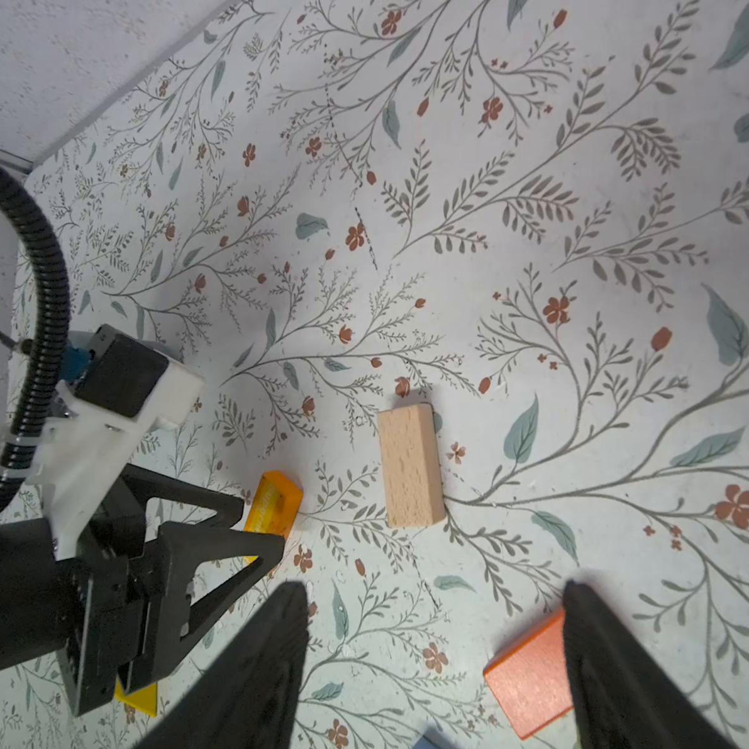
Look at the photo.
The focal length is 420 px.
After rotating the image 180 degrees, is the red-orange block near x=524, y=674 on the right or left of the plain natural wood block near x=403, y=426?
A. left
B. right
A.
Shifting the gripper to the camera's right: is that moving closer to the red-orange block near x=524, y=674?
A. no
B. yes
B.
